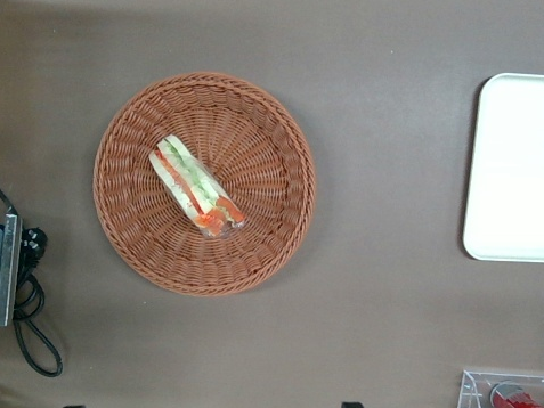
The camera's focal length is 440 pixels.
[request] Locate the sandwich with one point. Not visible? Then just say "N/A".
[reply] (197, 187)
[request] What's the depth to the basket at (273, 148) in cm? Digits only. Not visible? Then just say "N/A".
[reply] 60.5
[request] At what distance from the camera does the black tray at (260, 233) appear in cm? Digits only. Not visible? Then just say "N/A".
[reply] N/A
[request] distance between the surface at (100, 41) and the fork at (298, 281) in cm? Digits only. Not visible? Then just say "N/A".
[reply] N/A
